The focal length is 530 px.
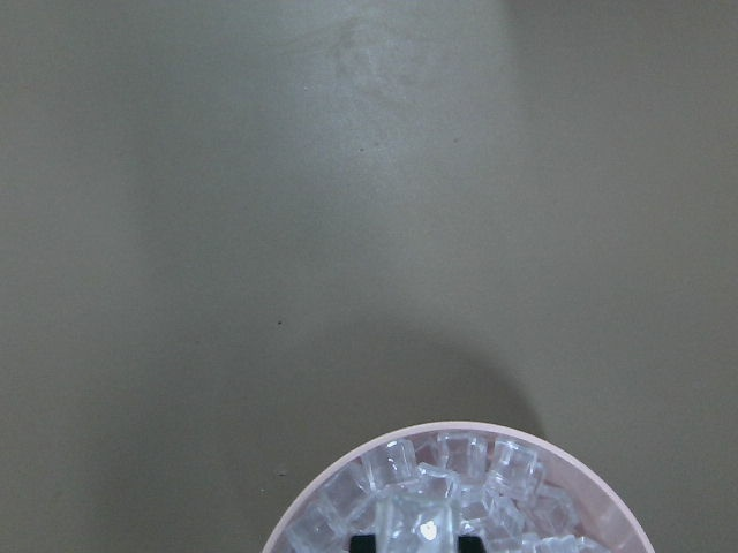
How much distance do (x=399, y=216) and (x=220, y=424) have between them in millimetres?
179

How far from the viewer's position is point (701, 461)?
0.347 metres

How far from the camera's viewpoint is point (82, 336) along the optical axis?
34.5 centimetres

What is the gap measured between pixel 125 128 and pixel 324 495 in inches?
10.76

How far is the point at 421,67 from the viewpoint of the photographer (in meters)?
0.375

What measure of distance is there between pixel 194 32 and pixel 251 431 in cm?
27.6

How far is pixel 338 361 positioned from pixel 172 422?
0.368ft

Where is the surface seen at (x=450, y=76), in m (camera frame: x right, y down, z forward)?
(0.056, -0.139, 0.375)

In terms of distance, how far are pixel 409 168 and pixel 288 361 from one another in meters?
0.153

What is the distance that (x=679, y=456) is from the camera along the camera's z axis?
1.140ft

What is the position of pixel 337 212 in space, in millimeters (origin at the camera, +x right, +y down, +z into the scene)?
(-22, -42, 360)

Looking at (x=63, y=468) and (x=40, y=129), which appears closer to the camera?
(x=63, y=468)

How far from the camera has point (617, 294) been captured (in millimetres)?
360

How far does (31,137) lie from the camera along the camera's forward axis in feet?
1.181

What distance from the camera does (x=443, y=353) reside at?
351 millimetres

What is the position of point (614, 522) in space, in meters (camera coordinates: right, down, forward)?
(0.119, 0.122, 0.261)

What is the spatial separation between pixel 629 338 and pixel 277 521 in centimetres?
25.8

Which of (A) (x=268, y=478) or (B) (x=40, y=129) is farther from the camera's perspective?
(B) (x=40, y=129)

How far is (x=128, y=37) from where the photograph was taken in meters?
0.371

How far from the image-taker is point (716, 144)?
14.74 inches
